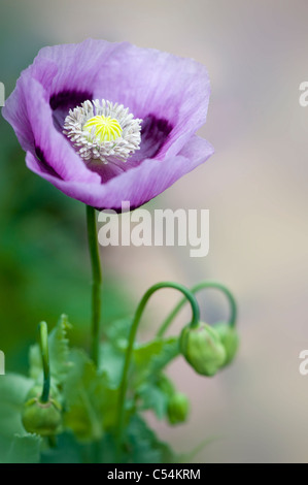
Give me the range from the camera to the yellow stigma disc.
39.7 cm.
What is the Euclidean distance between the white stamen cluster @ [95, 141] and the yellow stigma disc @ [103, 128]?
0.7 cm.
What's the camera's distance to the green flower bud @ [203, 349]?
41.3 cm.
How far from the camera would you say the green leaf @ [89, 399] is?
44.4 cm.
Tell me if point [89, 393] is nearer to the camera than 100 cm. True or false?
True.
